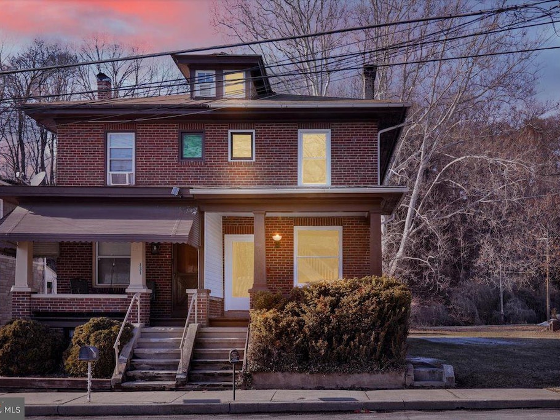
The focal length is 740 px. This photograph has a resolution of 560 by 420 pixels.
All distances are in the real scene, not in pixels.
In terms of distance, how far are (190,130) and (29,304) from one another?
6307 millimetres

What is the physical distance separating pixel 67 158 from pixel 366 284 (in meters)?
9.28

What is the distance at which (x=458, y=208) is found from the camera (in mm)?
38960

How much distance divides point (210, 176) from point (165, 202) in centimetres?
184

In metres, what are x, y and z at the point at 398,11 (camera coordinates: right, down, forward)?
(5.17, -8.70, 32.50)

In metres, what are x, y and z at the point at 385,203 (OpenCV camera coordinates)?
(2.88, -0.17, 20.18)

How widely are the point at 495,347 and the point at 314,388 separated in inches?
321

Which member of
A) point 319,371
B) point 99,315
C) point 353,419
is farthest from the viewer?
point 99,315

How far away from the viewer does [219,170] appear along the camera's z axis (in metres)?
20.4

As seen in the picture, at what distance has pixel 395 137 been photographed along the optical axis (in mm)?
22544

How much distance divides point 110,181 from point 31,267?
3232mm

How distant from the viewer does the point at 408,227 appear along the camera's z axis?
33.3m

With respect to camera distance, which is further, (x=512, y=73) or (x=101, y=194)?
(x=512, y=73)

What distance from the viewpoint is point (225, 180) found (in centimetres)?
2037

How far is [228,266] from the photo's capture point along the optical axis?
822 inches

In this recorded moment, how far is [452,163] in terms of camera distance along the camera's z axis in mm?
34537

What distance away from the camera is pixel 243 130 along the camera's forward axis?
20630 mm

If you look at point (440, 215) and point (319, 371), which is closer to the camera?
point (319, 371)

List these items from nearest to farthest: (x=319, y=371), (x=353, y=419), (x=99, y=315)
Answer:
(x=353, y=419)
(x=319, y=371)
(x=99, y=315)

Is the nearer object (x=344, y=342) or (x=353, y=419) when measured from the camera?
(x=353, y=419)

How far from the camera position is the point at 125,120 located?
2054 centimetres

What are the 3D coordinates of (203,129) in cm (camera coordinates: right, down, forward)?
(-215, -225, 2065)

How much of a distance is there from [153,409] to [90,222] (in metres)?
6.41
